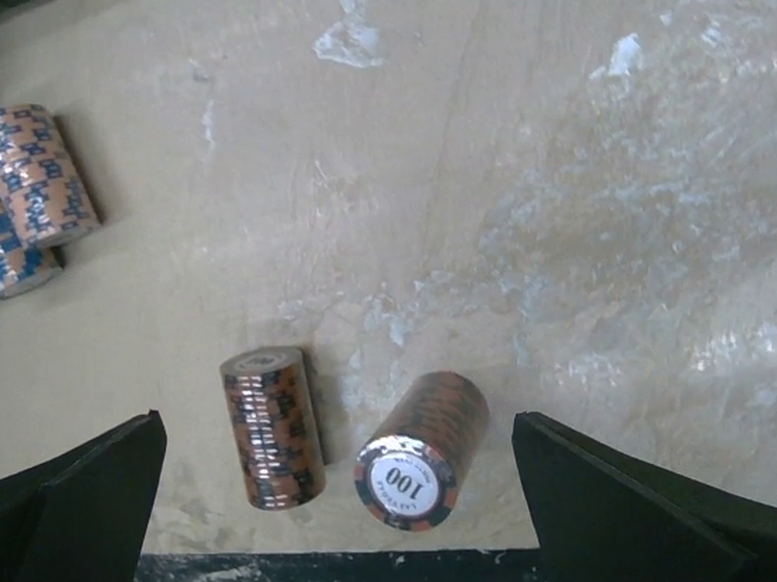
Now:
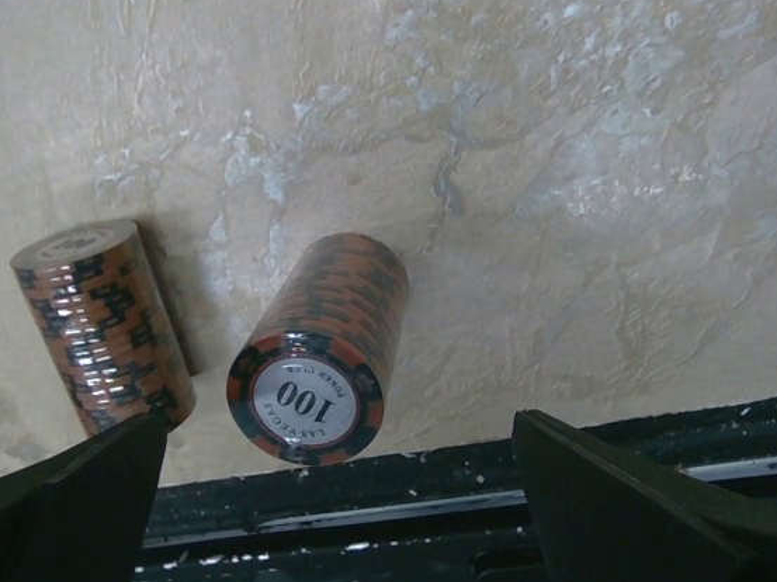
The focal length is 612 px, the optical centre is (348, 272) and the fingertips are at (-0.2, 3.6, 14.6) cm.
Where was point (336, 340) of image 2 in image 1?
[429, 443]
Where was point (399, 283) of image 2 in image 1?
[479, 411]
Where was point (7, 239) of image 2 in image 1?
[212, 352]
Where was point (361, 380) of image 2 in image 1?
[442, 472]
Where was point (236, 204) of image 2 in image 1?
[370, 343]
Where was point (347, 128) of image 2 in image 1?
[451, 300]
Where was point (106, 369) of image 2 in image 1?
[270, 449]
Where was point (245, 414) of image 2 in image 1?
[364, 487]
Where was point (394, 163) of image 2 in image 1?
[481, 326]
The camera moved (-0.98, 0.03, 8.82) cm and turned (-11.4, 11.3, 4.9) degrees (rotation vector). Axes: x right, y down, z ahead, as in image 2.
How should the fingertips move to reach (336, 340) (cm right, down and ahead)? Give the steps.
Same point in image 1: (429, 443)
Lens distortion: small, but the shift is too small to rely on once the turn is undone
Depth ≈ 14.4 cm
Right of the camera = (x - centre x) · depth / focal length = (336 - 348) · 14.4 / 612 = -0.3 cm
Down from the camera = (y - centre y) · depth / focal length = (340 - 272) · 14.4 / 612 = 1.6 cm
From the fingertips = (right, down, depth) - fingertips = (-0.3, 1.6, 14.4) - (-0.2, 3.6, 14.6) = (-0.1, -2.0, -0.2) cm
Between the fingers? maybe
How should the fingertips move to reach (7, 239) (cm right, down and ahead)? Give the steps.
Same point in image 1: (212, 352)
Lens distortion: small
With the camera's turn undone = (212, 352) rotated by (11.4, -11.3, -4.9) degrees = (82, 248)
Shift in x = 82 - 7 = 75 px
Pixels from centre = 82 - 348 = -266 px
Depth = (focal length · move right - pixels from centre · move ahead) / shift = (612 · (-0.98) - (-266) · 8.82) / 75 = (-599.76 - (-2346.12)) / 75 = 1746.36 / 75 = 23.3 cm
Right of the camera = (x - centre x) · depth / focal length = (7 - 348) · 23.3 / 612 = -13.0 cm
Down from the camera = (y - centre y) · depth / focal length = (239 - 272) · 23.3 / 612 = -1.3 cm
From the fingertips = (right, down, depth) - fingertips = (-13.0, -1.3, 23.3) - (-0.2, 3.6, 14.6) = (-12.8, -4.9, 8.7) cm
Between the fingers? no
